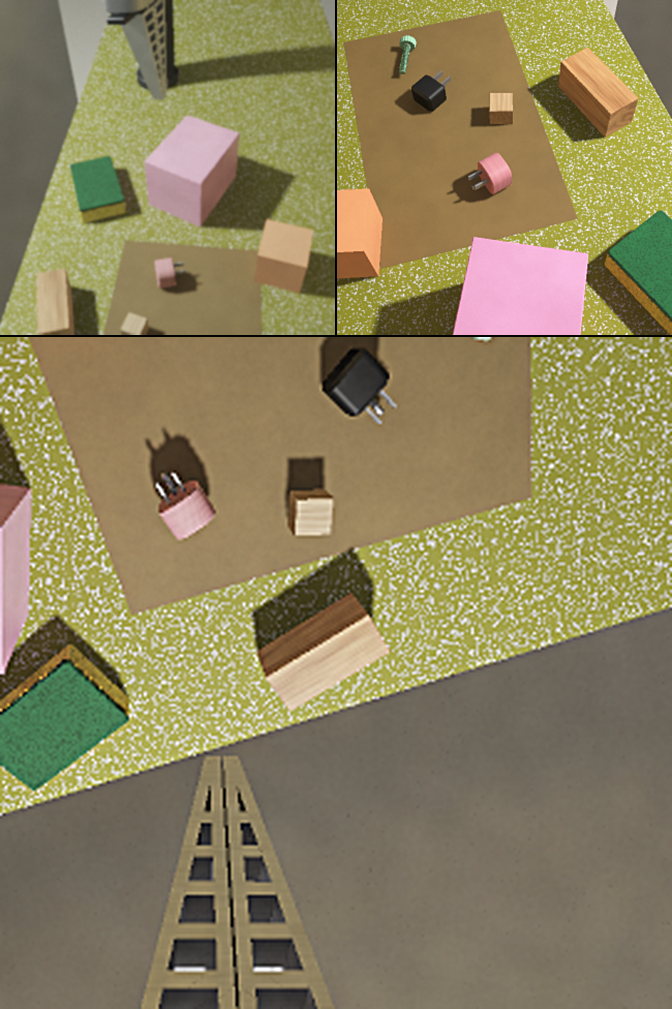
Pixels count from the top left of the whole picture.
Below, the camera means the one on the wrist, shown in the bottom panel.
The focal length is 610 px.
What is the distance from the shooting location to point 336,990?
63.8cm

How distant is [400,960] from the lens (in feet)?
2.16

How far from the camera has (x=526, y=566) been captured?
520mm

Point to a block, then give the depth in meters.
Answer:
[311,511], 0.422 meters

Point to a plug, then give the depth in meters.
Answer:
(358,385), 0.391 meters

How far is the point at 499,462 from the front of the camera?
0.47m

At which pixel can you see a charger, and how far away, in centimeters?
(185, 507), 38.4 centimeters

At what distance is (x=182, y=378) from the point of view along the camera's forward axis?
0.38 m

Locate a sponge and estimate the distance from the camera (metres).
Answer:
(51, 720), 0.434 metres

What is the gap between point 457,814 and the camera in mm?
813

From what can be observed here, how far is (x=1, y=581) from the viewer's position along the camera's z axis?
1.032 feet

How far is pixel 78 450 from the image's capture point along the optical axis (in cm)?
37.9
